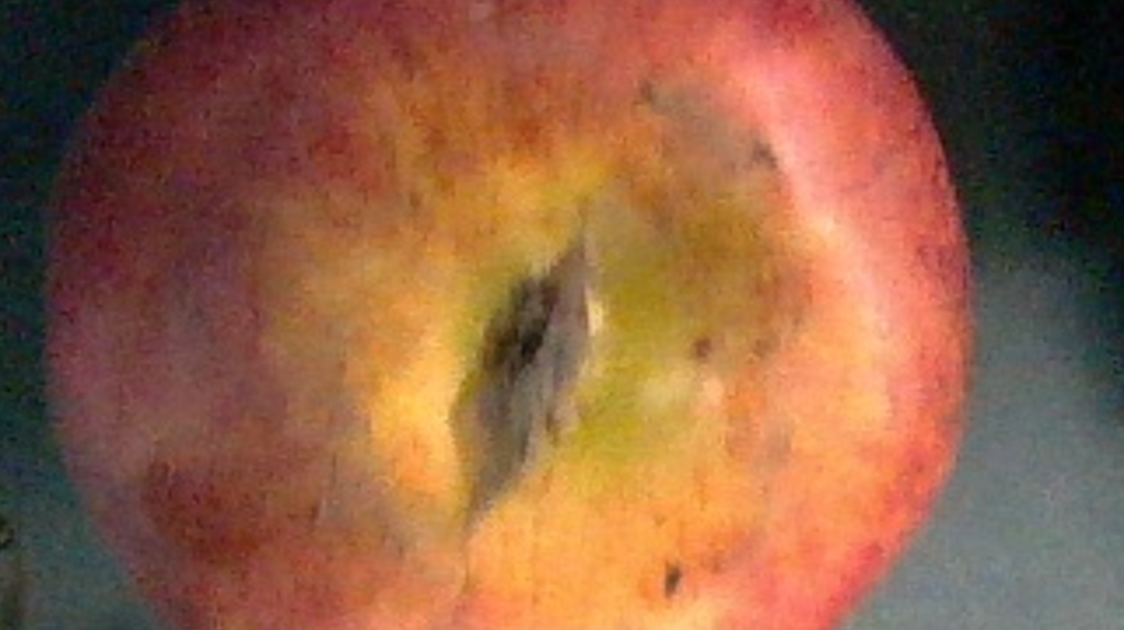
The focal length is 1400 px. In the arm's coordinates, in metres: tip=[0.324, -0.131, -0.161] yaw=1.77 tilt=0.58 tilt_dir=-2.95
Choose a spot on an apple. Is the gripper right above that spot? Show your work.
Apple: pixel (509, 299)
Going straight down, the gripper lands at: (593, 578)
Offset right in the image ≈ -0.007 m
Offset up in the image ≈ 0.020 m
Image right, in the arm's axes = (cos(yaw), sin(yaw)) = (cos(1.77), sin(1.77)) = (-0.198, 0.980)
Image up, in the arm's axes = (-sin(yaw), cos(yaw)) = (-0.980, -0.198)
Move = offset right * image right + offset up * image up = -0.007 * (-0.198, 0.980) + 0.020 * (-0.980, -0.198) = (-0.018, -0.011) m
Goal = tip + move = (0.324, -0.131) + (-0.018, -0.011) = (0.306, -0.142) m
Length of the move = sqrt((-0.018)^2 + (-0.011)^2) = 0.021 m
Lined up (within 0.02 m)? 0.021 >= 0.02, so no
